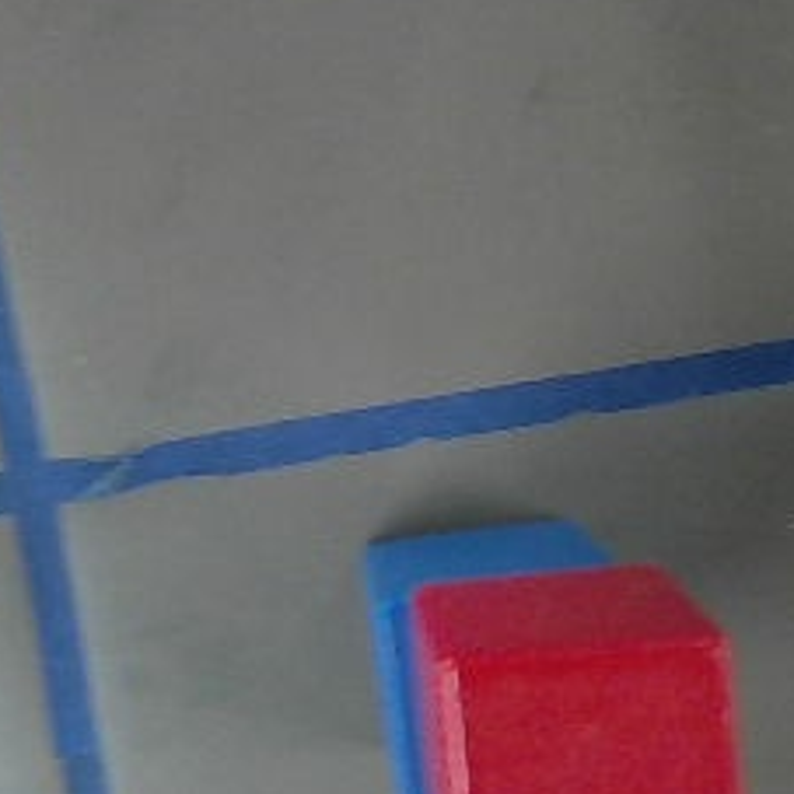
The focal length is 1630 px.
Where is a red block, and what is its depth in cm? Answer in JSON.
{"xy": [571, 683], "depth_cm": 25.9}
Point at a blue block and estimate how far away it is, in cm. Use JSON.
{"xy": [508, 550], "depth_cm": 33.4}
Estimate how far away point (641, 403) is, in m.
0.353
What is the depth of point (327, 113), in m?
0.342
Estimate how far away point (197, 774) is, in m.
0.361
